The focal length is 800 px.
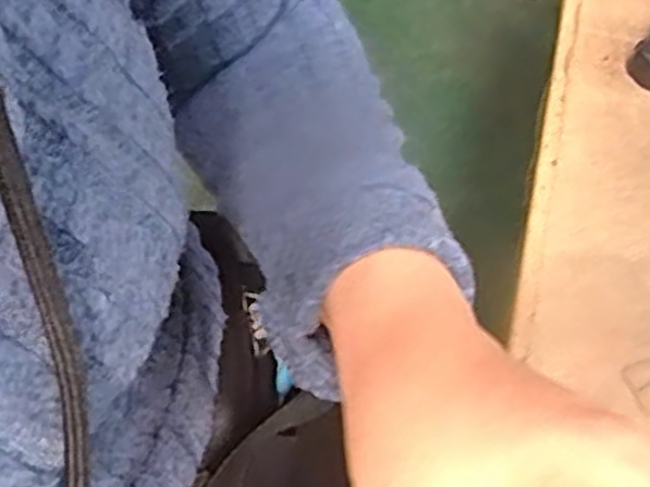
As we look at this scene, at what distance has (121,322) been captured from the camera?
19.8 cm

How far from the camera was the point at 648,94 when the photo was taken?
0.417 metres

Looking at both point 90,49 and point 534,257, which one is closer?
point 90,49

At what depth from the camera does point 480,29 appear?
1.619 m

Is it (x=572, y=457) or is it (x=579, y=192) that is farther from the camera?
(x=579, y=192)

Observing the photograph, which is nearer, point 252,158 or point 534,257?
point 252,158

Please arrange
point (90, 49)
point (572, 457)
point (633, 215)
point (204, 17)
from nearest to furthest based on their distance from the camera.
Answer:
point (572, 457) < point (90, 49) < point (204, 17) < point (633, 215)

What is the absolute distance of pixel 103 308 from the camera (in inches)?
7.53

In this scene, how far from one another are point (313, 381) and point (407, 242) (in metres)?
0.064

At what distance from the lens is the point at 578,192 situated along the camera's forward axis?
0.393m

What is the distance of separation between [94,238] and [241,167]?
11.4cm

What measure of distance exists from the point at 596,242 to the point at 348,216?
0.186m

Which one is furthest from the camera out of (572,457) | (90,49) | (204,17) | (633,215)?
(633,215)

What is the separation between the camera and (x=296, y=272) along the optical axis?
24.9 centimetres

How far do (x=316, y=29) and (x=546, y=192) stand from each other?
15.5 cm

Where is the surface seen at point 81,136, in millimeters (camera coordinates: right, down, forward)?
(-52, -23, 179)

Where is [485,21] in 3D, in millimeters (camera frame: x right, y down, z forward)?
(332, -463, 1609)

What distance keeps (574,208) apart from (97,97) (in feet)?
0.886

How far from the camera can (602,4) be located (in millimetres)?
450

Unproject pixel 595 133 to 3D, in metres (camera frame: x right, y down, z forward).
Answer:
(0.143, -0.058, 0.407)

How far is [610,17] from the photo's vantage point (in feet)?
1.465

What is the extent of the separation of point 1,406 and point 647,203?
1.025 ft

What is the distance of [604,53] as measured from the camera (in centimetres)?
43.6
